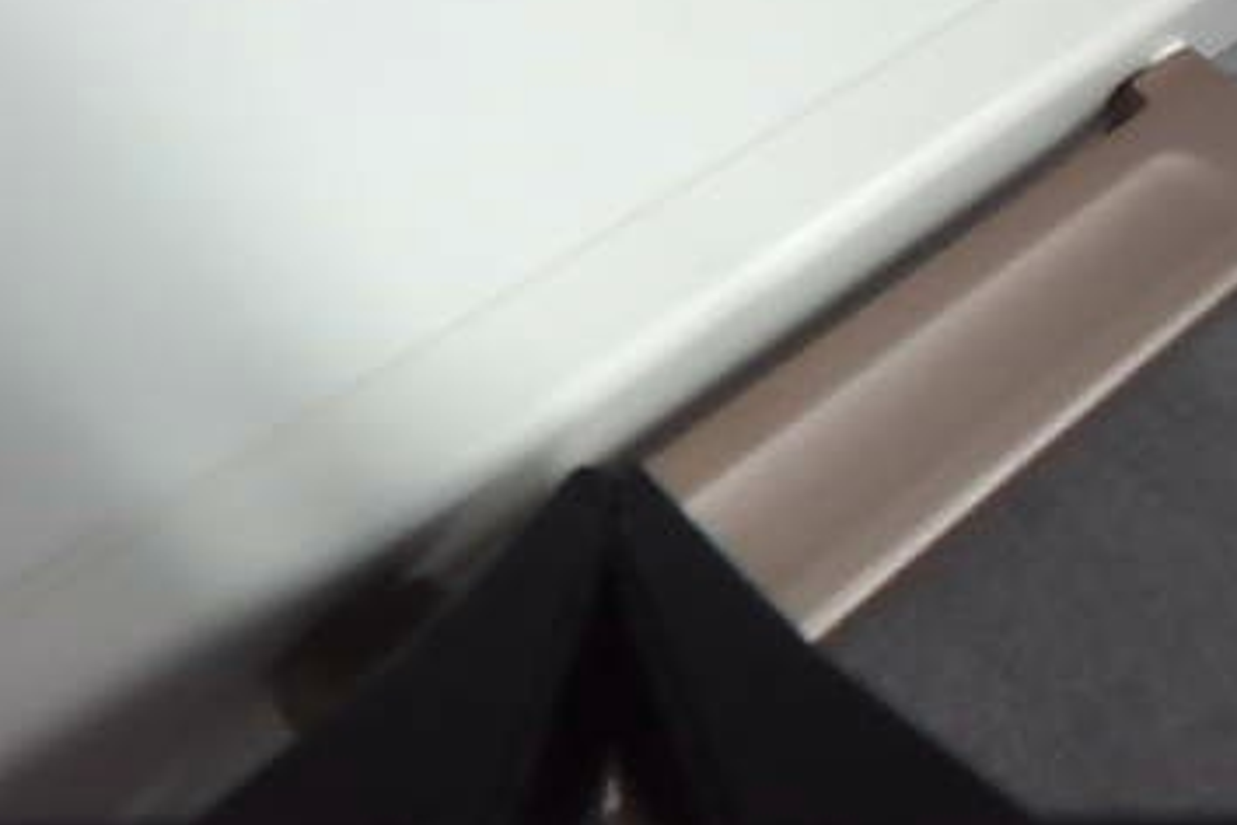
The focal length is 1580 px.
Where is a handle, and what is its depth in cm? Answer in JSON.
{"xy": [847, 452], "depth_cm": 15.5}
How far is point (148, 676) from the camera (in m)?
0.119
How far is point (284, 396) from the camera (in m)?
0.132
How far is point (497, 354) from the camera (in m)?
0.138
